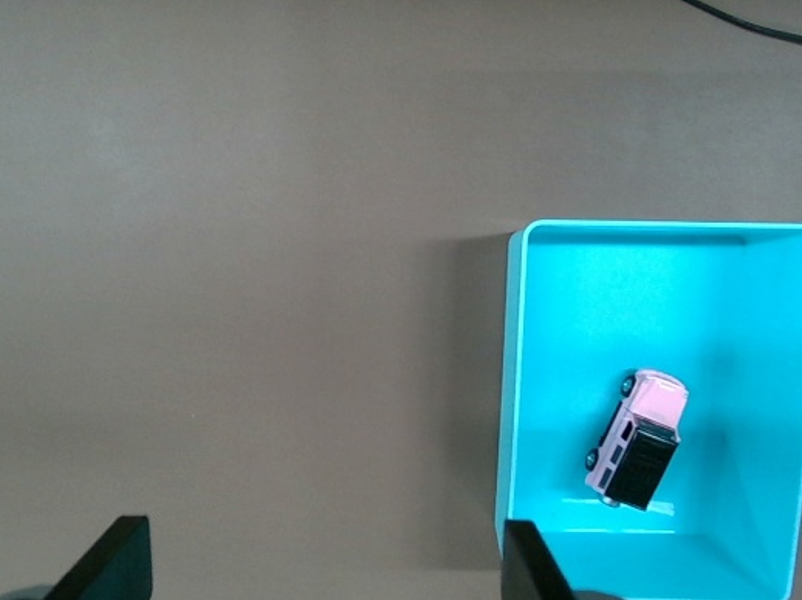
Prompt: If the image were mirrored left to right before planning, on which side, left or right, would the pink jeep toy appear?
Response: Left.

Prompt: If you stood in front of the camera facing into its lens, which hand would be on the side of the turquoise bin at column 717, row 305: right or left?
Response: Left.

